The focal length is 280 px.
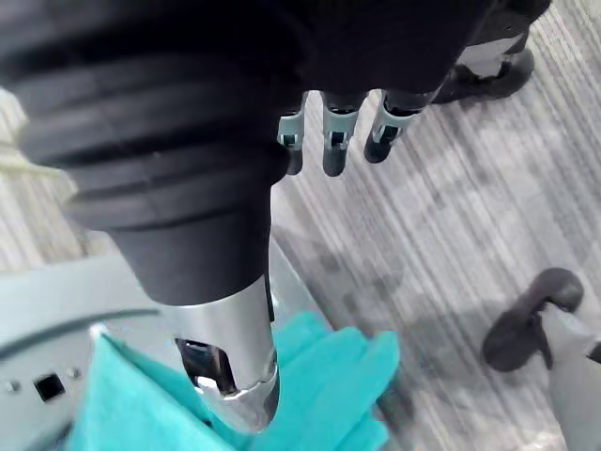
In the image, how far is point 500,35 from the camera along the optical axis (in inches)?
6.62

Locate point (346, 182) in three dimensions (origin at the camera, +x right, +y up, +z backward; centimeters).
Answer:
(9.9, 10.0, -52.7)

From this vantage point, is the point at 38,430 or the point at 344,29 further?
the point at 38,430

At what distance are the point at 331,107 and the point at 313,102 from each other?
1.444 ft

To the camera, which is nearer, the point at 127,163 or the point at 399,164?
the point at 127,163

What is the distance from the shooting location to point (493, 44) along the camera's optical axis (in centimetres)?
20.5

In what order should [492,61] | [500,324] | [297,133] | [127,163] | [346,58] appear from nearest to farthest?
[127,163] < [346,58] < [297,133] < [492,61] < [500,324]

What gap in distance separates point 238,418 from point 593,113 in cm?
60.3

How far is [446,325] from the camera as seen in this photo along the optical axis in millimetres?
506

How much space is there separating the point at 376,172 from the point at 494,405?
461 mm

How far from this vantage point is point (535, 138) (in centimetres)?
43.1

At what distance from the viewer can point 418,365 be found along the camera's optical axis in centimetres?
53.2

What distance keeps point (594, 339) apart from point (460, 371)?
0.238 metres

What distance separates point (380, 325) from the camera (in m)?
0.544

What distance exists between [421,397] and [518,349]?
19.2cm

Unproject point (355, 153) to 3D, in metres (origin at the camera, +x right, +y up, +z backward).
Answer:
(0.112, 0.150, -0.514)

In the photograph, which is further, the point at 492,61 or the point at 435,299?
the point at 435,299

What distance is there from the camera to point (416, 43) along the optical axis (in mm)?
65

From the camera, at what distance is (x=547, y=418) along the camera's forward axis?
18.52 inches

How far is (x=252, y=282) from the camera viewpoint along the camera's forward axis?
6.2 cm

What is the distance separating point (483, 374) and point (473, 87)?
47.3 centimetres

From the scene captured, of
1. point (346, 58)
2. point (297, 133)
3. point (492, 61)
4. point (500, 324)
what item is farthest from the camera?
point (500, 324)

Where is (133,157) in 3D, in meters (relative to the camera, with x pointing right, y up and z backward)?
(-0.025, 0.012, -0.044)
